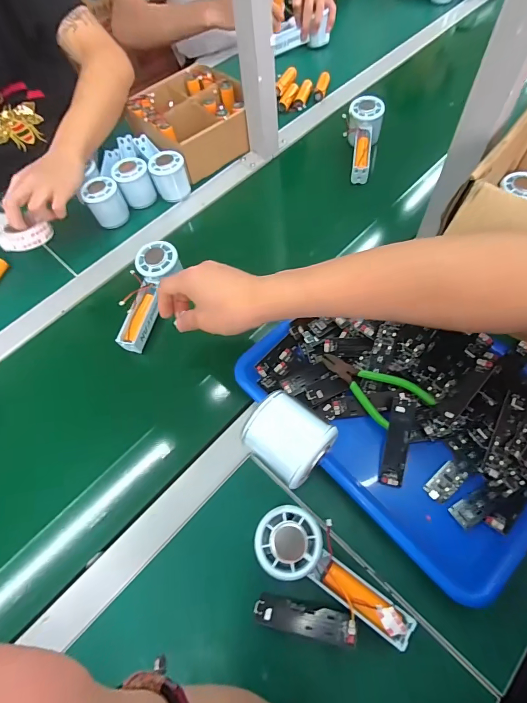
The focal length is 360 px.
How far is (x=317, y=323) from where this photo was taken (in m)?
0.445

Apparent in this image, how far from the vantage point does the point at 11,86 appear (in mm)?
730

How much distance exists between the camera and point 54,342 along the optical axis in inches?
37.27

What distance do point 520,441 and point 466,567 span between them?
5.33 inches

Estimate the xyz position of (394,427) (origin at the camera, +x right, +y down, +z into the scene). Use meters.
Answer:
(0.141, 0.082, 0.377)

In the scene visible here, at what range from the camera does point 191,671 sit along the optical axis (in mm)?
310

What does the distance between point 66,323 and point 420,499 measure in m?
0.939

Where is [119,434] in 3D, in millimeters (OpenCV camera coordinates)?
(-454, 263, 1133)

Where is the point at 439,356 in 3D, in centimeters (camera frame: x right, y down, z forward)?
(20.3, 0.6, 40.5)

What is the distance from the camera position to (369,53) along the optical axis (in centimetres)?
107.4

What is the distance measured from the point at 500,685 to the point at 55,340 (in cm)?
103.9

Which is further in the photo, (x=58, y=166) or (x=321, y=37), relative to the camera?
(x=321, y=37)

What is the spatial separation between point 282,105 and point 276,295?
1.871 feet

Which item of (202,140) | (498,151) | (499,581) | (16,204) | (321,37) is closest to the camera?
(499,581)

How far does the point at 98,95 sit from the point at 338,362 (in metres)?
0.588

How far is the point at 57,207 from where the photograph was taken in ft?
1.748

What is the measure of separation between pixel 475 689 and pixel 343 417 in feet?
0.833

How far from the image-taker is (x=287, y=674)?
303 mm

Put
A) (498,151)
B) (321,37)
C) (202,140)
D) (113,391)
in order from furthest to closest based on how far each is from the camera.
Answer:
(113,391) > (321,37) > (202,140) > (498,151)

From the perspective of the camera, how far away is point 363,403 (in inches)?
15.49

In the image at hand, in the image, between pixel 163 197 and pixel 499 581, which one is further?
pixel 163 197

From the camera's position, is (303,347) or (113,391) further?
(113,391)

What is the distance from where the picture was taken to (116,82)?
632 mm
